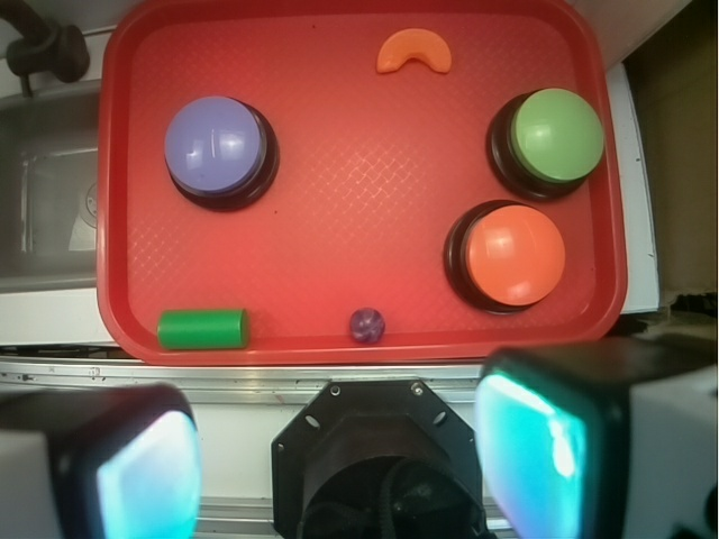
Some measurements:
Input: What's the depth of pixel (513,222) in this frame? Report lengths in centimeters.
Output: 26.0 centimetres.
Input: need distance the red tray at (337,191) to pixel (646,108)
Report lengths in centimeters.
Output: 29.4 centimetres.
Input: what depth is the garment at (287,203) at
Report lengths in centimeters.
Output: Not in this picture.
